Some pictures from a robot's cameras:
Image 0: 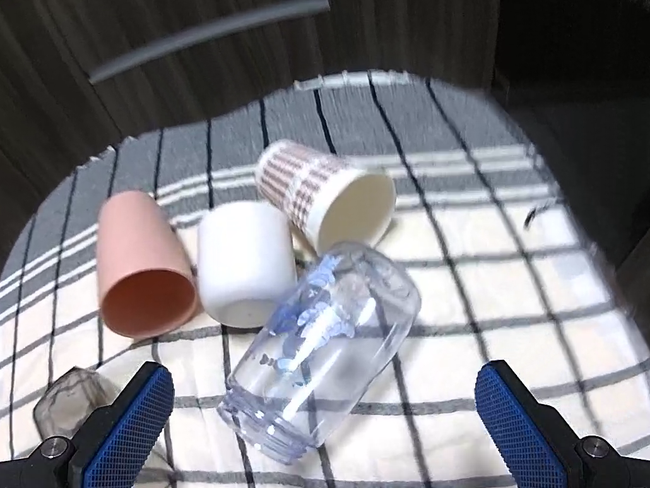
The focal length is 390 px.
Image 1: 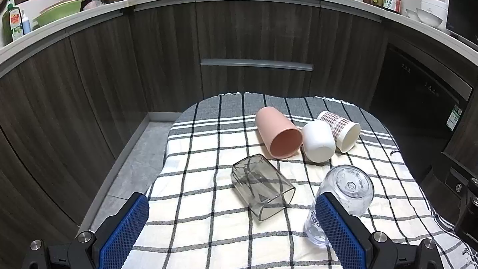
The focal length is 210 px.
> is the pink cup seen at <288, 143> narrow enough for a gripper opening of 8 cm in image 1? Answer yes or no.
Yes.
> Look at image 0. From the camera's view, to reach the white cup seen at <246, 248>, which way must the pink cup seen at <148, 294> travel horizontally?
Right.
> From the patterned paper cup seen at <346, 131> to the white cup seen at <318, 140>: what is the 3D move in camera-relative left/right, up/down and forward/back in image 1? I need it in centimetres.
Left by 7.1 cm; down by 1.8 cm; back by 0.9 cm.
